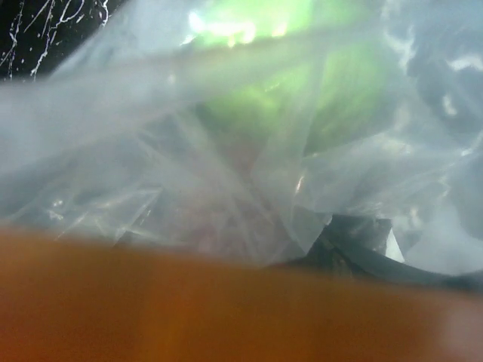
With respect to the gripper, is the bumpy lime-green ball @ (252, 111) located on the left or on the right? right
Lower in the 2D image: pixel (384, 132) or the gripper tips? the gripper tips
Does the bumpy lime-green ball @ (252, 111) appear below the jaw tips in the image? no
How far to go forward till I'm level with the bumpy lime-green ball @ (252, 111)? 5.3 cm
